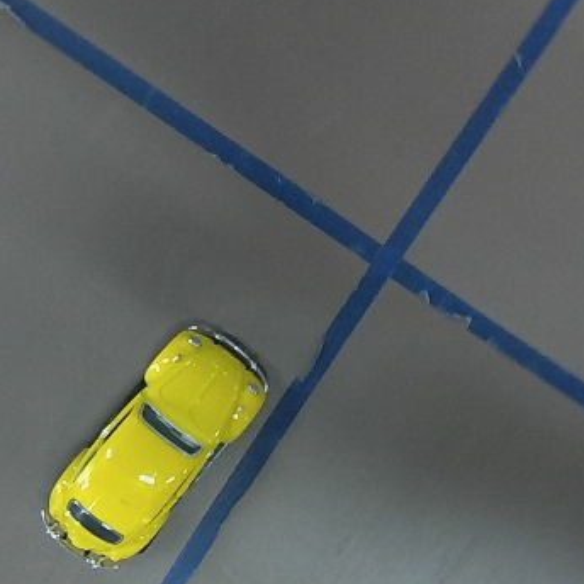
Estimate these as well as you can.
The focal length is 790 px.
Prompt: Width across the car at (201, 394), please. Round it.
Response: About 4 cm across.

